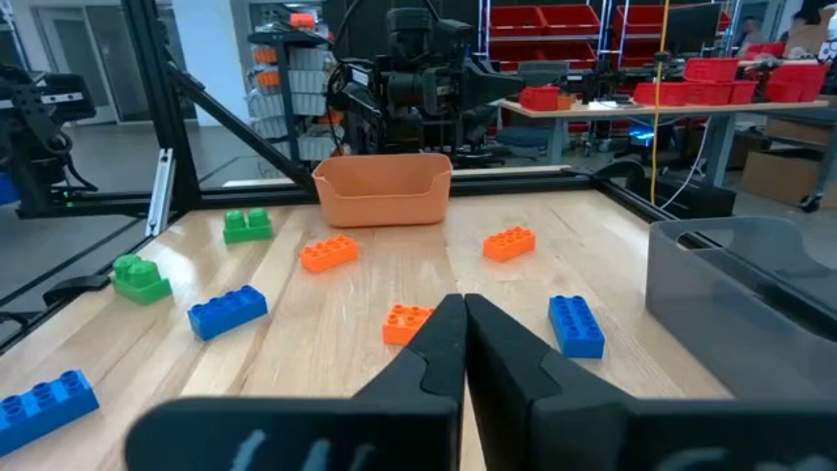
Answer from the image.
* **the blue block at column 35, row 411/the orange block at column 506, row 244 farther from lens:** the orange block
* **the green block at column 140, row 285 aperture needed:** 4.2 centimetres
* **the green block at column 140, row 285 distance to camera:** 44.1 centimetres
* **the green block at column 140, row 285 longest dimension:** 6.4 centimetres
